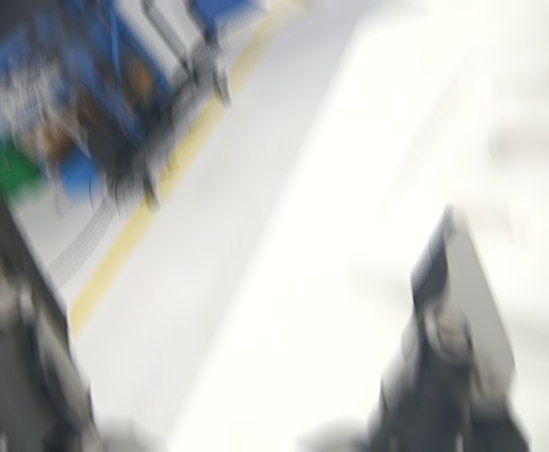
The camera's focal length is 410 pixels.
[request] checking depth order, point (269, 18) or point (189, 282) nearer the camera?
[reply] point (189, 282)
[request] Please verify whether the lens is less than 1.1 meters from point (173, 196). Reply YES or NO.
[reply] NO
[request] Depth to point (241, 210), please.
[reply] 1.74 meters
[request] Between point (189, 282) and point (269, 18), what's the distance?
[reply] 2.75 meters
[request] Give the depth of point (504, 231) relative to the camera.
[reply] 0.31 meters
